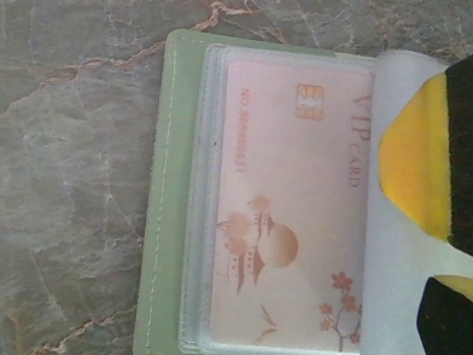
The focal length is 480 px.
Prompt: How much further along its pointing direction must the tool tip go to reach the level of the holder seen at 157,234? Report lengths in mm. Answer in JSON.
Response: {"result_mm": 46}

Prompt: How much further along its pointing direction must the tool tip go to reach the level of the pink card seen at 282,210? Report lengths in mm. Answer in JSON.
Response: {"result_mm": 51}

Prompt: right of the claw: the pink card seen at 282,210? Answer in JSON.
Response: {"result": true}

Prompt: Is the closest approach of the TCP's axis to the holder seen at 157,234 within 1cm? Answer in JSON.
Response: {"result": false}

